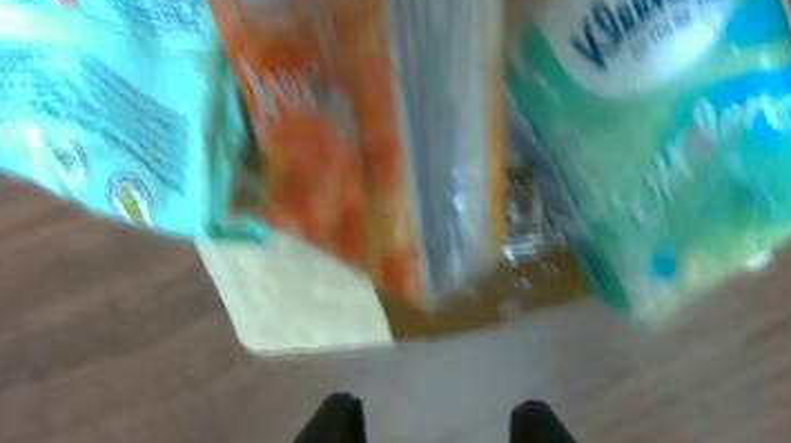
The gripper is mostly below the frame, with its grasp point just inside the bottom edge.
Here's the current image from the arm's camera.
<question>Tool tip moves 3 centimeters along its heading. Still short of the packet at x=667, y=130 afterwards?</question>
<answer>Yes.</answer>
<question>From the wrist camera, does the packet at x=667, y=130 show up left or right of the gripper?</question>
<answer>Right for the packet at x=667, y=130.</answer>
